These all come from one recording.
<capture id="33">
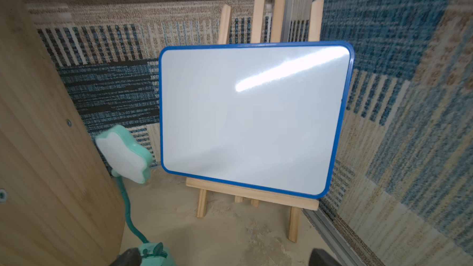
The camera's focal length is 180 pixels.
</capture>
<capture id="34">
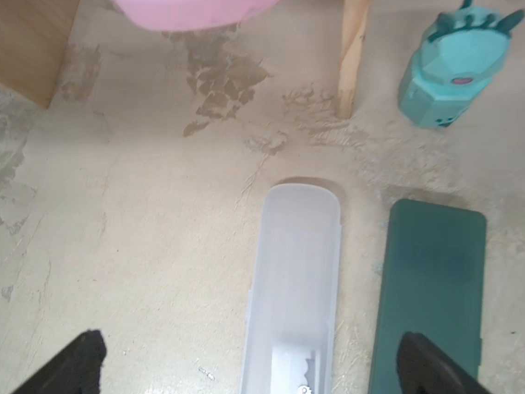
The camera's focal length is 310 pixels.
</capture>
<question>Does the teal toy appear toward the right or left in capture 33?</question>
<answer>Left.</answer>
